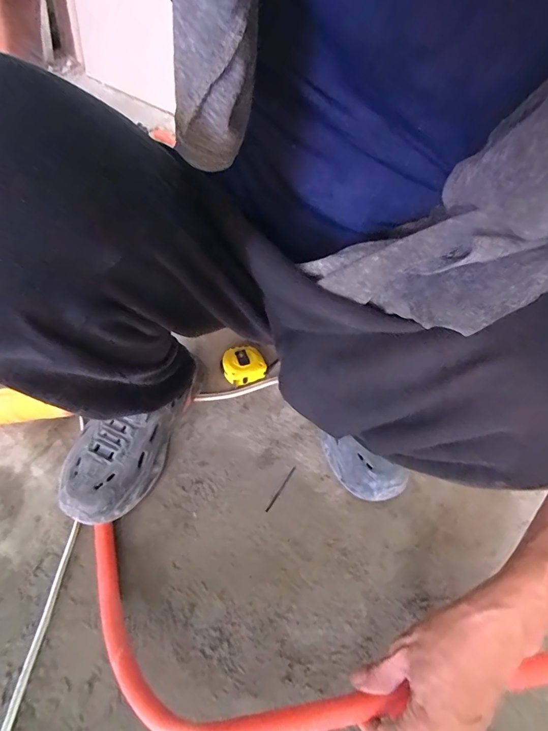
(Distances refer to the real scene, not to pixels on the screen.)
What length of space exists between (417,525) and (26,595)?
18.98 inches

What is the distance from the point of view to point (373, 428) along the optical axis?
0.825 feet

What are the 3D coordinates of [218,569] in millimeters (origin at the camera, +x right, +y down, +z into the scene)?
(-67, 246, 444)

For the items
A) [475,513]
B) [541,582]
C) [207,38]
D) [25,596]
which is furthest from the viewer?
[475,513]

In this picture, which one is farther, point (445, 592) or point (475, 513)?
point (475, 513)

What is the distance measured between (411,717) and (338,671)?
130mm

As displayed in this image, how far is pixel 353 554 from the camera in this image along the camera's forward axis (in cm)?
45.8

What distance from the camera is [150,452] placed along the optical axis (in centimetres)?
49.1

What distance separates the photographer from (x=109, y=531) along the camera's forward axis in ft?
1.48

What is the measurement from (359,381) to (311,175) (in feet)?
0.49

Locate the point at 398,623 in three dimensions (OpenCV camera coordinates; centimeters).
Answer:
(14.0, 29.1, 41.4)

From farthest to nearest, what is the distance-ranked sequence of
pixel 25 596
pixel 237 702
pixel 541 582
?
pixel 25 596 → pixel 237 702 → pixel 541 582

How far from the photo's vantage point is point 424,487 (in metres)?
0.52

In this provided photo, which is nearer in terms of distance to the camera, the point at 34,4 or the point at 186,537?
the point at 34,4

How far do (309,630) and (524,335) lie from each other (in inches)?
15.87

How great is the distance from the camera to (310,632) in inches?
16.23

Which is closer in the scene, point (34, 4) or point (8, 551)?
point (34, 4)

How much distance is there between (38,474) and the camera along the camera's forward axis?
0.51m

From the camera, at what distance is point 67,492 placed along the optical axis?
0.44 meters

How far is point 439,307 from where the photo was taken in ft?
0.60

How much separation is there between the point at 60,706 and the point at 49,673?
3.3 centimetres

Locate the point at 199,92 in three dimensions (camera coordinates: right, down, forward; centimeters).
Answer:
(-3.3, -12.3, 16.5)

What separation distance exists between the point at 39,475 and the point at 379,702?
47.7 centimetres
